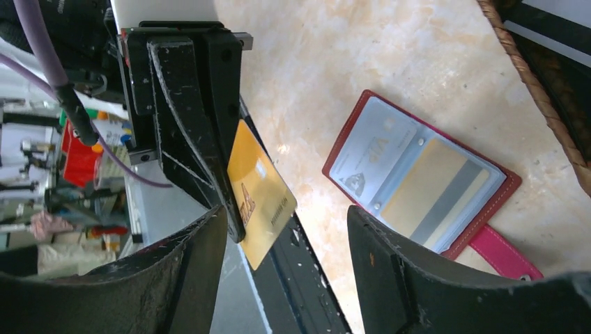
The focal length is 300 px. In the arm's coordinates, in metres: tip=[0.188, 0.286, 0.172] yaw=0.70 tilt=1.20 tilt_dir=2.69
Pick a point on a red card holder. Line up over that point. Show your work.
Red card holder: pixel (479, 236)
Going straight down, the gripper lands at: (287, 210)
Offset right in the image ~ 0.042 m
Offset up in the image ~ -0.018 m
Image right, in the arm's axes = (cos(yaw), sin(yaw)) = (cos(0.70), sin(0.70)) = (0.765, 0.644)
Image up, in the arm's axes = (-sin(yaw), cos(yaw)) = (-0.644, 0.765)
Move = offset right * image right + offset up * image up = 0.042 * (0.765, 0.644) + (-0.018) * (-0.644, 0.765) = (0.044, 0.013) m
Goal = tip + move = (0.188, 0.286) + (0.044, 0.013) = (0.232, 0.299) m
Distance to move = sqrt(0.044**2 + 0.013**2) = 0.046 m
Lined up already (within 0.02 m)? 0.046 >= 0.02, so no
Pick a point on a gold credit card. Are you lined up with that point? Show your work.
Gold credit card: pixel (265, 198)
Going straight down, the gripper lands at: (287, 210)
Offset right in the image ~ -0.010 m
Offset up in the image ~ 0.006 m
Image right, in the arm's axes = (cos(yaw), sin(yaw)) = (cos(0.70), sin(0.70)) = (0.765, 0.644)
Image up, in the arm's axes = (-sin(yaw), cos(yaw)) = (-0.644, 0.765)
Move = offset right * image right + offset up * image up = -0.010 * (0.765, 0.644) + 0.006 * (-0.644, 0.765) = (-0.012, -0.002) m
Goal = tip + move = (0.188, 0.286) + (-0.012, -0.002) = (0.176, 0.284) m
Distance to move = sqrt((-0.012)**2 + (-0.002)**2) = 0.012 m
Lined up (within 0.02 m)? 0.012 < 0.02, so yes
